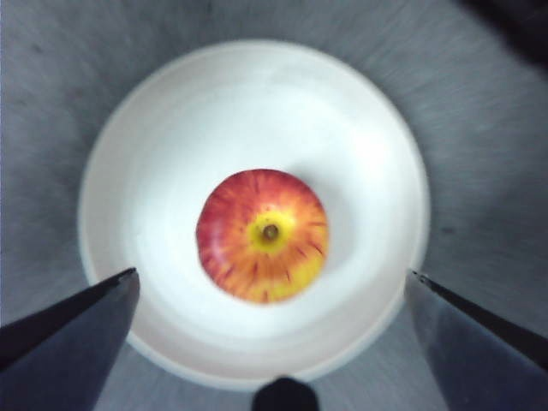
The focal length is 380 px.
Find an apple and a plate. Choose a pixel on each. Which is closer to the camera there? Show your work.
Apple: pixel (263, 233), depth ≈ 18.3 cm
Plate: pixel (236, 106), depth ≈ 24.6 cm
Compare the depths: 18.3 < 24.6
Closer: apple
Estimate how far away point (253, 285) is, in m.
0.179
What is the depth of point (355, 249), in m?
0.237
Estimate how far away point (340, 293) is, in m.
0.235
